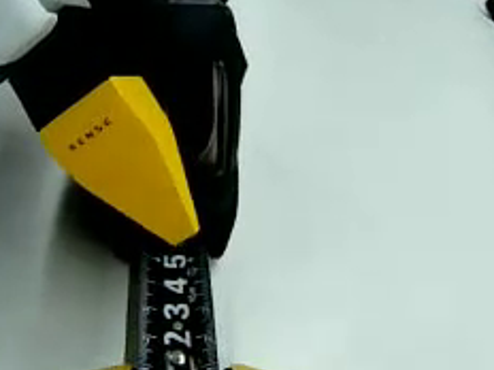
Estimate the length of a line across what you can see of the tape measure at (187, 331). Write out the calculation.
Physical size ≈ 2.1 cm
Opposite edges: (139, 333), (214, 330)
Size in the image = √((214 − 139)² + (333 − 330)²) = 75 px
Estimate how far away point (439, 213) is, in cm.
18.6
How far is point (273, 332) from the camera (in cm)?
14.4
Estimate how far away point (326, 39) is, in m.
0.323
